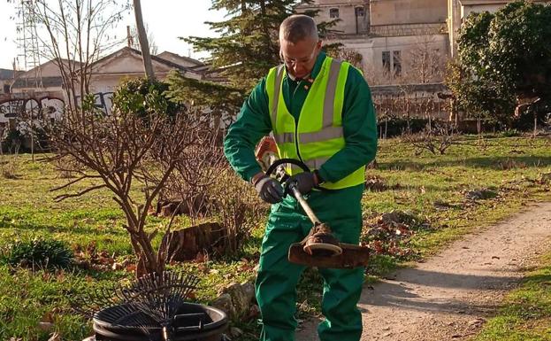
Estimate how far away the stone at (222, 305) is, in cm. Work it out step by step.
Opposite edges: (213, 299), (235, 316)
Actual size: about 21.1 cm
Size in the image = sqrt((235 - 213)^2 + (316 - 299)^2) = 28 px
Focal length: about 810 px
Distance = focal length * actual size / size in the image = 810 * 21.1 / 28 = 610.4 cm
